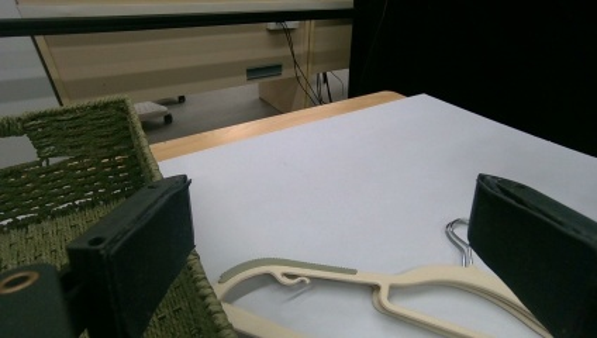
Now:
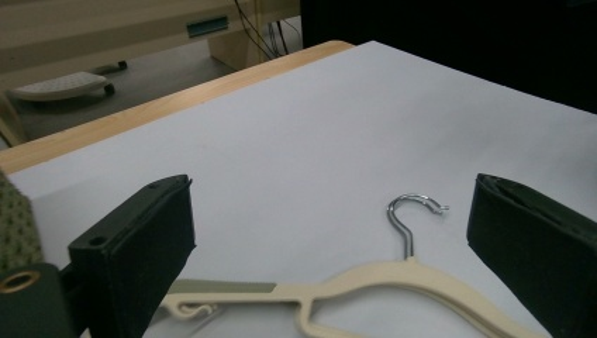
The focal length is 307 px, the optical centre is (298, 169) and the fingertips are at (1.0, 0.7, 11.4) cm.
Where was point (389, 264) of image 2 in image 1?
[451, 267]
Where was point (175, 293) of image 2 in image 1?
[277, 266]
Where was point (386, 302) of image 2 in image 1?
[451, 296]
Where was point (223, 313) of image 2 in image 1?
[312, 288]
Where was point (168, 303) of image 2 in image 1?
[273, 272]
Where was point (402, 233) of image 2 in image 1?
[460, 248]
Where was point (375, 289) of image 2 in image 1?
[440, 287]
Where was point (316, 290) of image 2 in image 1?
[391, 279]
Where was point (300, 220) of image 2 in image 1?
[372, 227]
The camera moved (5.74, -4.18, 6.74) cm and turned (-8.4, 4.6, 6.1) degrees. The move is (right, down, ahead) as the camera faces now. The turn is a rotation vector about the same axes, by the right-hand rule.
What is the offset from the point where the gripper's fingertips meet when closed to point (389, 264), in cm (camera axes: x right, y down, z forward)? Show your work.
In image 1: (451, 267)
Lens distortion: small
Without the rotation = (451, 267) rotated by (8.4, -4.6, -6.1) degrees = (424, 203)
Shift in y = 203 - 264 = -61 px
Pixels from centre = 203 - 169 = 34 px
Depth = (focal length * move down - pixels from centre * move ahead) / shift = (307 * (-4.18) - 34 * 6.74) / (-61) = (-1283.26 - 229.16) / (-61) = -1512.42 / (-61) = 24.8 cm
Right of the camera = (x - centre x) * depth / focal length = (389 - 298) * 24.8 / 307 = 7.4 cm
Down from the camera = (y - centre y) * depth / focal length = (264 - 169) * 24.8 / 307 = 7.7 cm
From the fingertips = (right, down, depth) - fingertips = (7.4, 7.7, 24.8) - (1.0, 0.7, 11.4) = (6.4, 7.0, 13.4) cm
Would the fingertips close on that exact spot? no
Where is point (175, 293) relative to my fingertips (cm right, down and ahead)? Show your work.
In image 1: (277, 266)
Lens distortion: small
Without the rotation = (277, 266) rotated by (8.4, -4.6, -6.1) degrees = (261, 222)
Shift in x = 261 - 175 = 86 px
Pixels from centre = 261 - 298 = -37 px
Depth = (focal length * move right - pixels from centre * move ahead) / shift = (307 * 5.74 - (-37) * 6.74) / 86 = (1762.18 - (-249.38)) / 86 = 2011.56 / 86 = 23.4 cm
Right of the camera ≈ -9.5 cm
Down from the camera ≈ 9.6 cm
From the fingertips = (right, down, depth) - fingertips = (-9.5, 9.6, 23.4) - (1.0, 0.7, 11.4) = (-10.5, 8.9, 12.0) cm
Would the fingertips close on that exact spot? no
